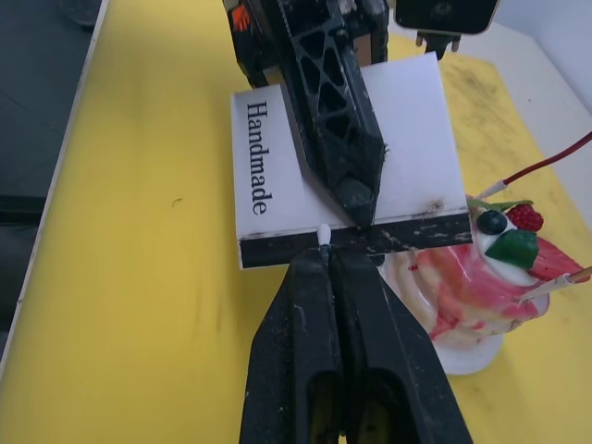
1. For pixel (120,223) and the dark striking strip at (406,237), how much farther from the camera is the first in m?
Just about 0.08 m.
2. Is pixel (174,214) nearer the camera than pixel (377,244), or is it the reverse?
It looks like pixel (377,244) is nearer.
3. Estimate the camera's range to pixel (521,385). (Unit: m)
I'd estimate 0.25 m.
4. I'd like to know the distance between the dark striking strip at (406,237) and the match at (322,231). (Unit: m)
Approximately 0.03 m.
